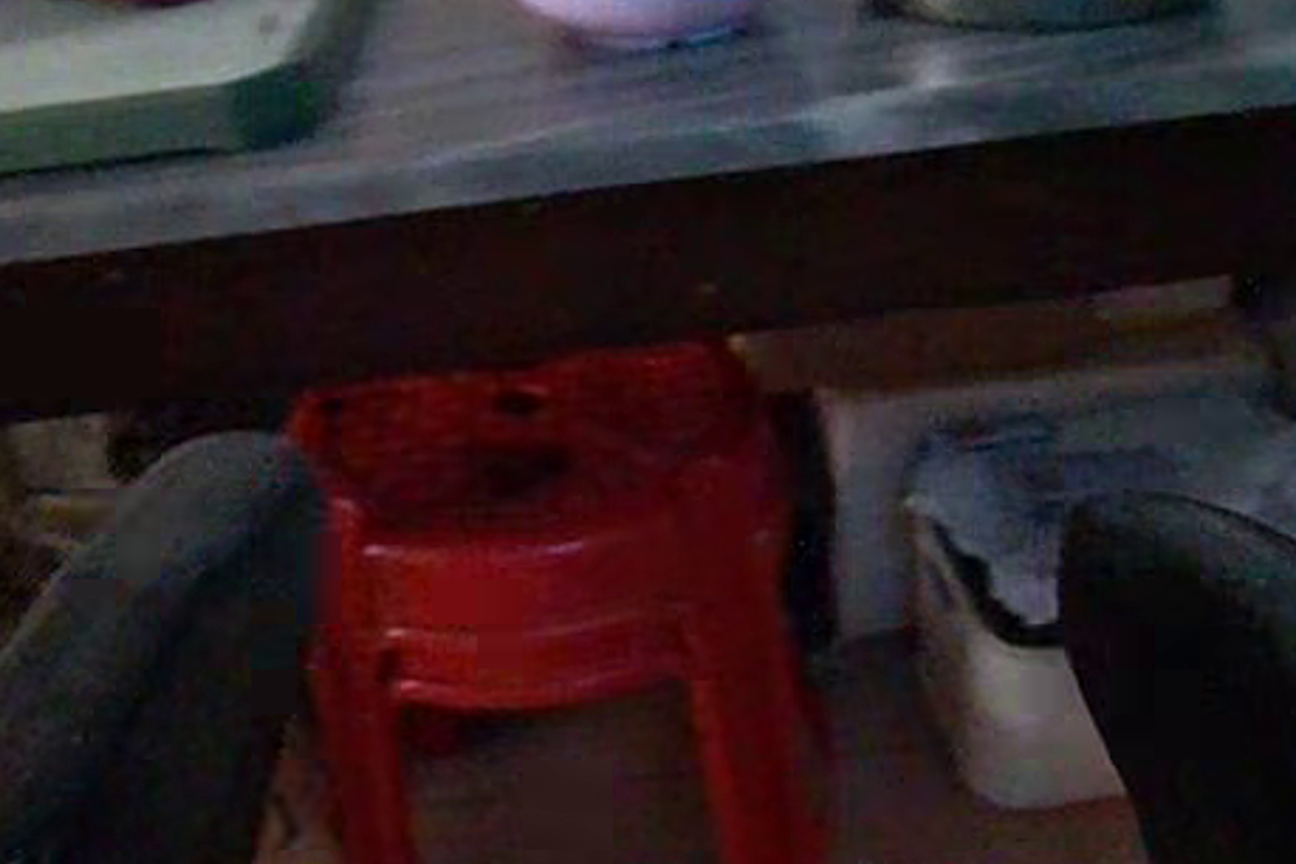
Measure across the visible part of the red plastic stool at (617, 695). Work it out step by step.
Physical size ≈ 30.0 cm
Opposite edges: (325, 724), (800, 677)
Size in pixels = √((800 − 325)² + (724 − 677)²) = 477 px
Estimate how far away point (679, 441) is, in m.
0.658
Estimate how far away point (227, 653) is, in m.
0.077
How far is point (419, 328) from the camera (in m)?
0.386
